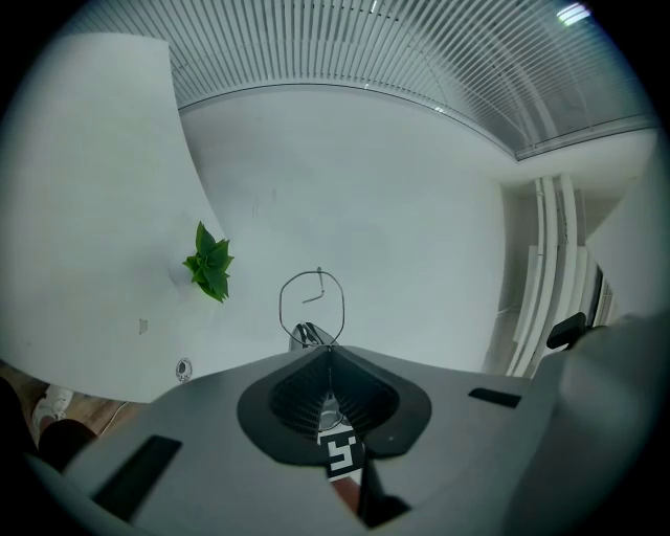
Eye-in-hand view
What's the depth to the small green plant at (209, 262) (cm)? Close to 29.8 cm.
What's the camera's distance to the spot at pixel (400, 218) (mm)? I'd estimate 591 mm.
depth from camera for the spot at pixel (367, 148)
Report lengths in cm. 49.6 cm, roughly.
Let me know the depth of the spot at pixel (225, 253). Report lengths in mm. Depth: 342 mm.
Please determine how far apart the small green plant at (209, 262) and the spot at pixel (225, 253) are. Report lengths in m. Roughly 0.050 m.
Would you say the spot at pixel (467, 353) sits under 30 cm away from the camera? No
